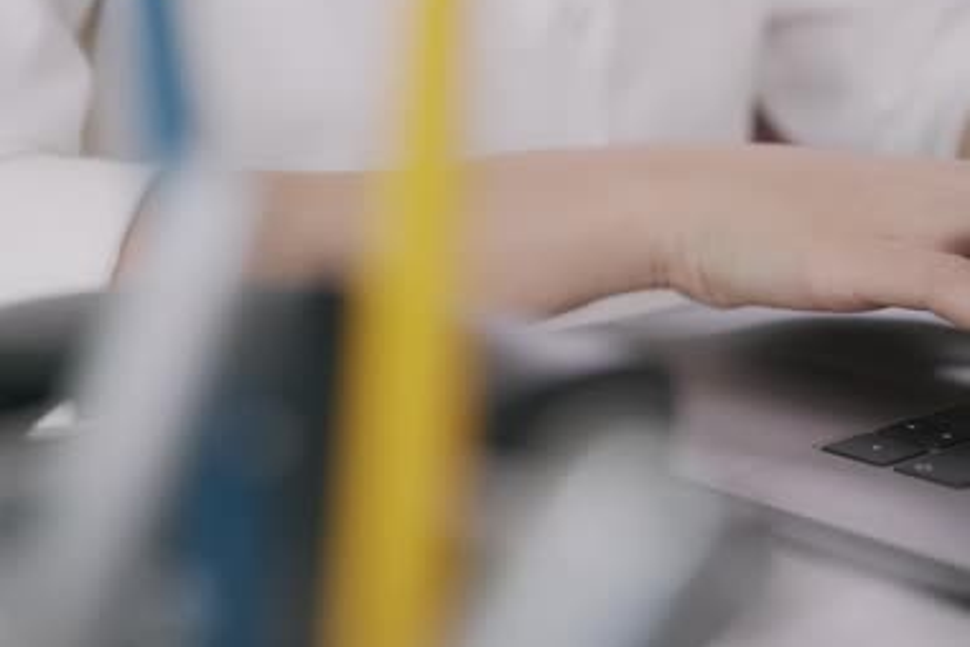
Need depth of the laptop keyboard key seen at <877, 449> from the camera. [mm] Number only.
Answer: 704
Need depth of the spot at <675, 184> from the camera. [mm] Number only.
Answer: 863
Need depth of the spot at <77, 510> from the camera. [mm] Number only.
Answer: 400
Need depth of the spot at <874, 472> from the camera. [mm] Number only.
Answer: 687
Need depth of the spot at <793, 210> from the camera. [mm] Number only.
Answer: 850
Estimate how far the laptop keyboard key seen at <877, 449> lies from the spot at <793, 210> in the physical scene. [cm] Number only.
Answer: 16.3
